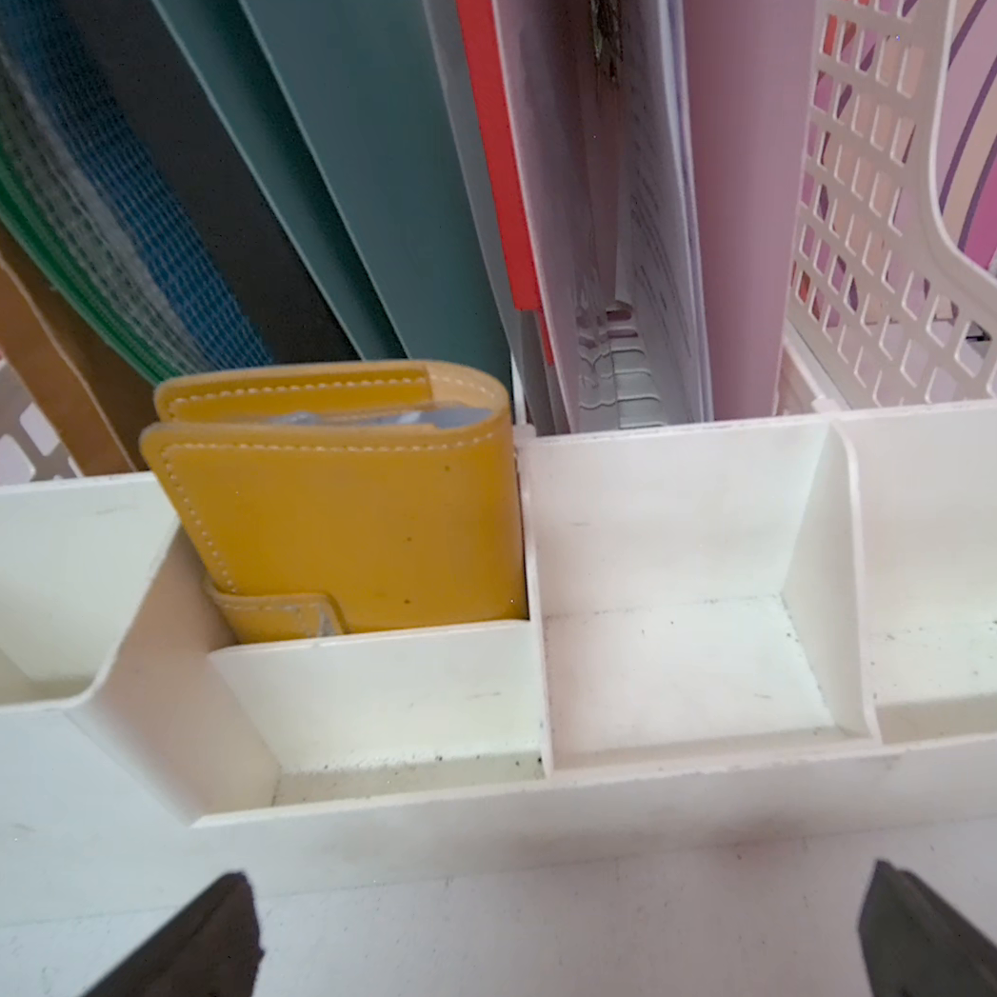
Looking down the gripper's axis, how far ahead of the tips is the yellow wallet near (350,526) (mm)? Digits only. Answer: 67
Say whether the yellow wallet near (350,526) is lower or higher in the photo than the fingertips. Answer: higher
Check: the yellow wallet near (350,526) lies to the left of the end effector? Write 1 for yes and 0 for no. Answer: 1
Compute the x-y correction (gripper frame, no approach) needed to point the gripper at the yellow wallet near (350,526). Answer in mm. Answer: left by 52, then up by 27
